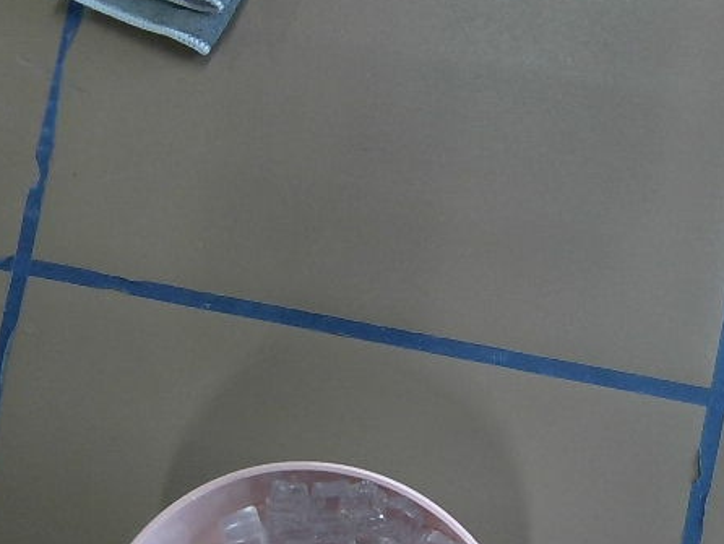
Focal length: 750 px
### Estimate depth: point (265,210). (Unit: cm) Reply in plain English.
About 43.9 centimetres from the camera.

### depth of point (721,49)
(Unit: cm) Reply in plain English.
I'd say 40.9 centimetres.

### Please tell me the depth of point (536,270) as seen from the camera. (Unit: cm) Reply in plain English.
Approximately 41.4 centimetres.

### Point (526,463) — depth, in cm? Reply in plain English.
The depth is 40.6 centimetres.

### Tell me the distance between the camera and point (8,471). (Unit: cm) Reply in plain English.
Estimated at 44.8 centimetres.

